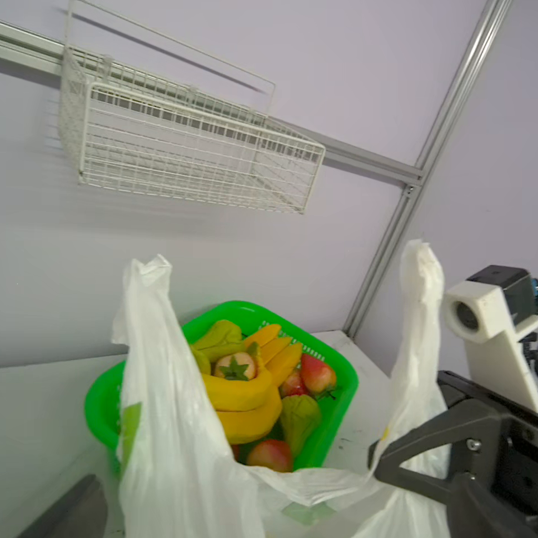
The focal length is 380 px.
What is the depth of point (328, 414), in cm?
56.3
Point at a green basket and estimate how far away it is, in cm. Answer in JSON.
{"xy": [244, 313], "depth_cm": 68.3}
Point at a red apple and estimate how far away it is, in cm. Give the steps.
Position in the image: (270, 454)
Opposite edges: (252, 450), (292, 459)
Size in pixels = sqrt((292 - 252)**2 + (459 - 450)**2) = 41 px
Real size ~ 5.5 cm
Depth = focal length * real size / size in pixels = 380 * 5.5 / 41 = 51.0 cm
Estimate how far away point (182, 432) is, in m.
0.18
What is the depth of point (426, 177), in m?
0.83
